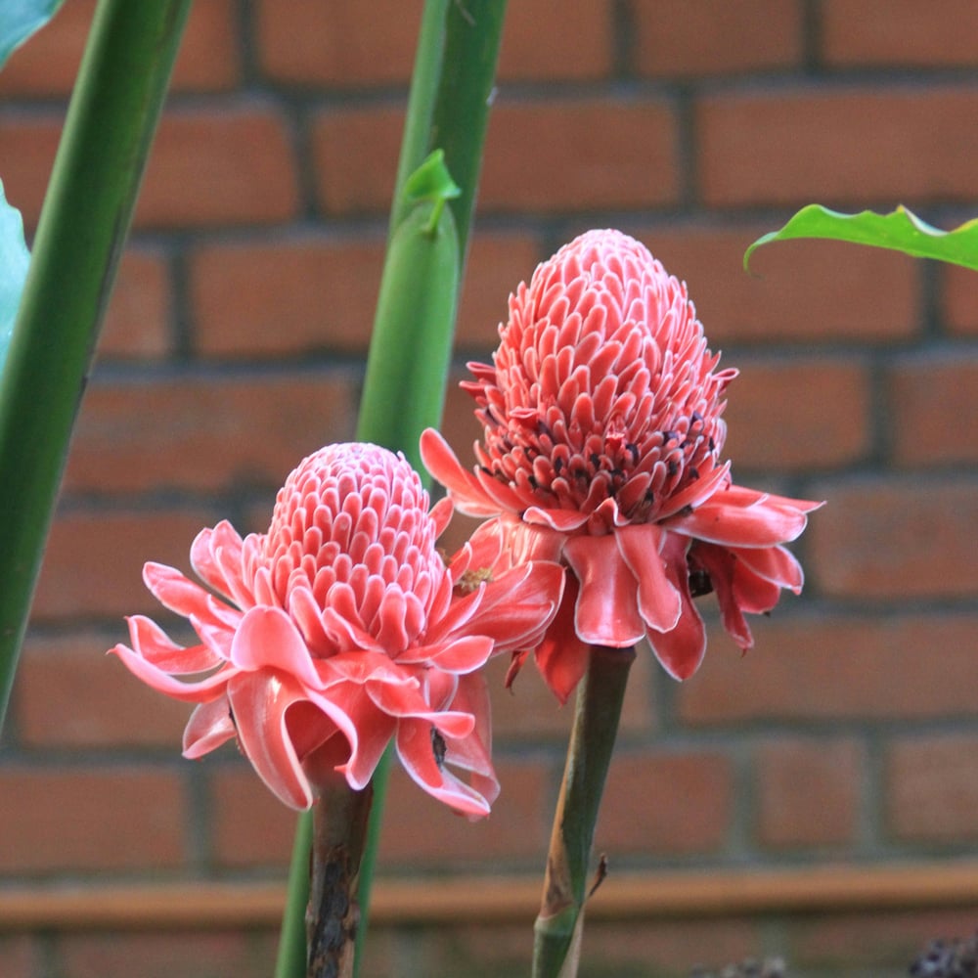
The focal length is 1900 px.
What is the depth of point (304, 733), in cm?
54.7
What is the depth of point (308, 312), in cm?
132.1
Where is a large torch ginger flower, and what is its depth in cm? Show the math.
Position in the image: (617, 462)
Opposite edges: (551, 258), (684, 677)
Size in pixels = sqrt((684 - 551)^2 + (677 - 258)^2) = 440 px
Physical size ≈ 13.8 cm
Distance = focal length * physical size / size in pixels = 1900 * 13.8 / 440 = 59.6 cm
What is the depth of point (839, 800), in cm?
135.4
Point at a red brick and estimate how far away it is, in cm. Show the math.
Position in the image: (518, 156)
Opposite edges: (316, 159), (674, 154)
Size in pixels = sqrt((674 - 316)^2 + (159 - 154)^2) = 358 px
Physical size ≈ 24.6 cm
Distance = focal length * physical size / size in pixels = 1900 * 24.6 / 358 = 130.6 cm
